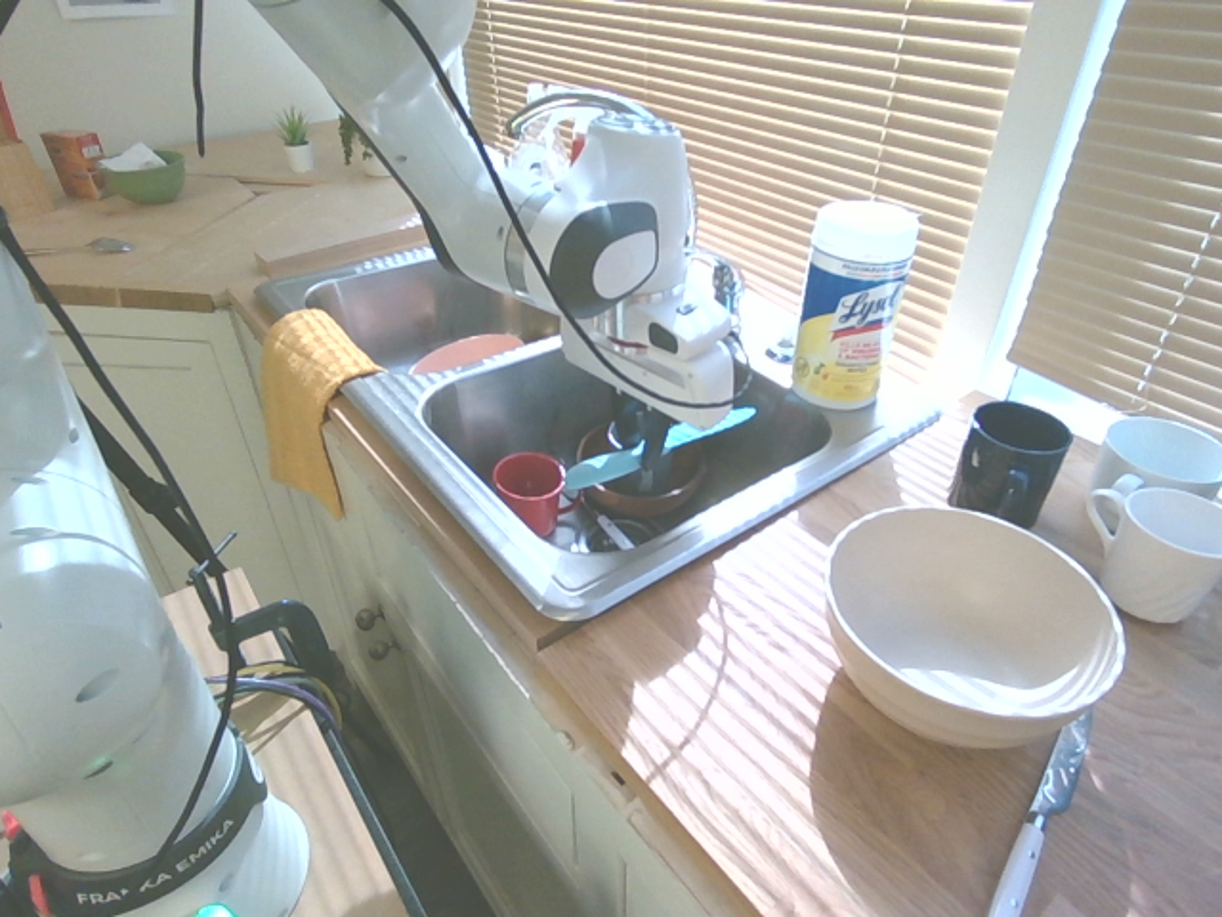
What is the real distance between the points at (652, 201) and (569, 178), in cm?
6.7
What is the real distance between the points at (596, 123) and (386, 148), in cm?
15.8
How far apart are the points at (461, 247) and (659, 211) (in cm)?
15.7
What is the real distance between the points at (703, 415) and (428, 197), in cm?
28.6
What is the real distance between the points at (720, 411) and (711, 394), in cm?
2.6
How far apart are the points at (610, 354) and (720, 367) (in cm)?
12.2
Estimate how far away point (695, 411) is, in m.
0.666
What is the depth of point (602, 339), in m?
0.723
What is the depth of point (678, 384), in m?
0.669
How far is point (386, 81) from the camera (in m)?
0.386
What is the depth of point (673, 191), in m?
0.584
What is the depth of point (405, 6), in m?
0.355
